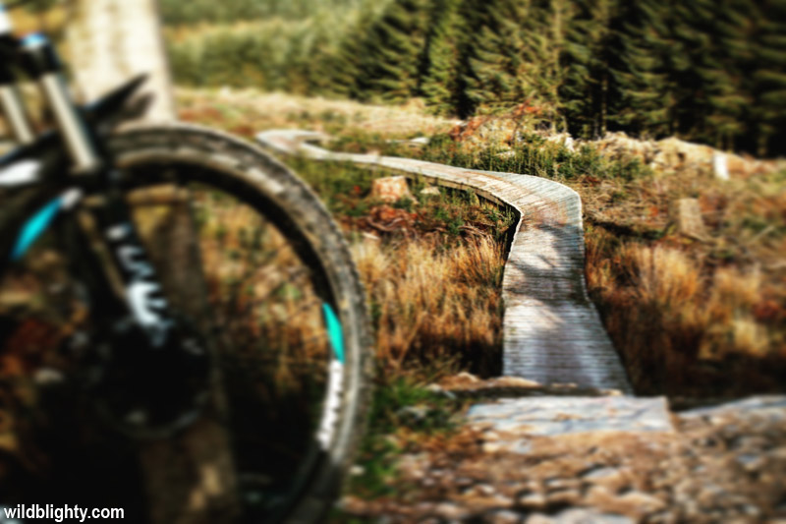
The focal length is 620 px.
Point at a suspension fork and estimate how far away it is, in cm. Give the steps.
Location: (113, 205)
Edges: (30, 34), (163, 344)
Size in pixels = √((163 - 30)² + (344 - 34)²) = 337 px
Physical size ≈ 53.0 cm
Distance from the camera = focal length × physical size / size in pixels = 620 × 53.0 / 337 = 97.5 cm
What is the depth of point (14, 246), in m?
0.952
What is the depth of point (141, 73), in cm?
102.7
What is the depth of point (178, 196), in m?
1.058
